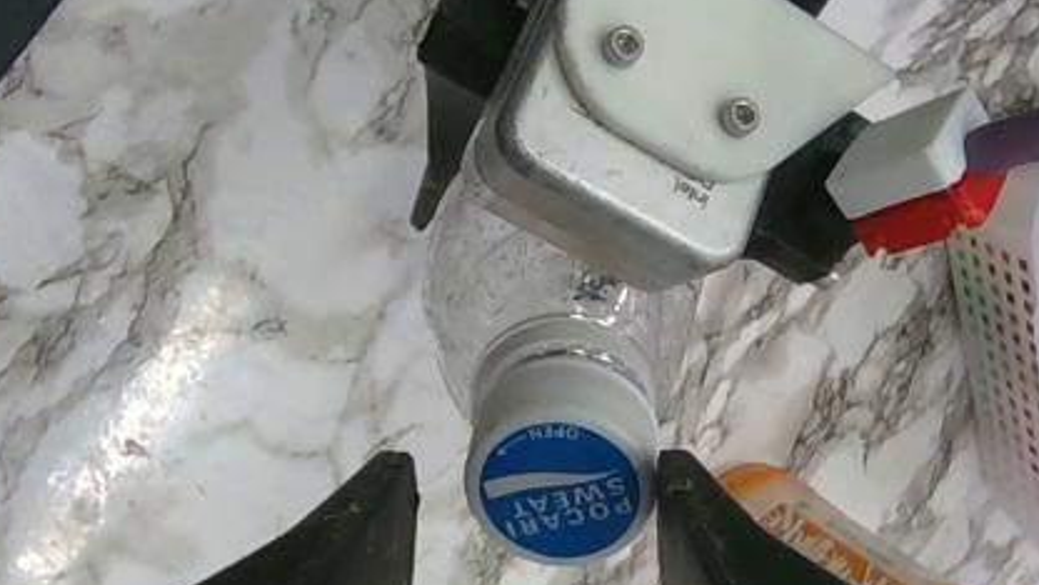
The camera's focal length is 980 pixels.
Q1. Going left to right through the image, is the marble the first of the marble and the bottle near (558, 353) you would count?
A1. yes

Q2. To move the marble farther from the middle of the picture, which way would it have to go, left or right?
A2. left

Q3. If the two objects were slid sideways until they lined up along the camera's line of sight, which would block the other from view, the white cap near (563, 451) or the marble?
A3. the white cap

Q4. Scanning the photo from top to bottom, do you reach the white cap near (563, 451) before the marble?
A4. no

